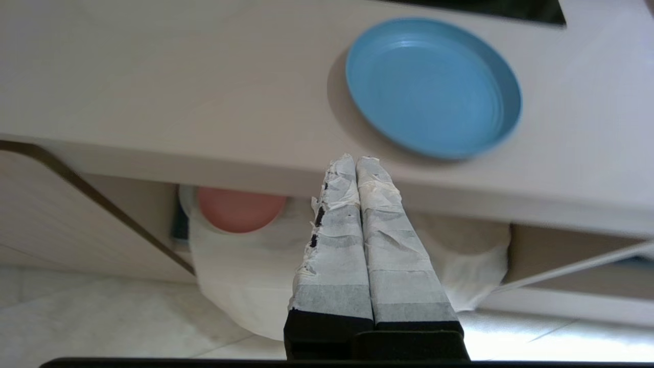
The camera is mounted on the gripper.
narrower than 8.9 cm, the matte blue plate? Reply YES or NO.
NO.
Give the depth of the matte blue plate relative to the camera.
About 39.9 cm.
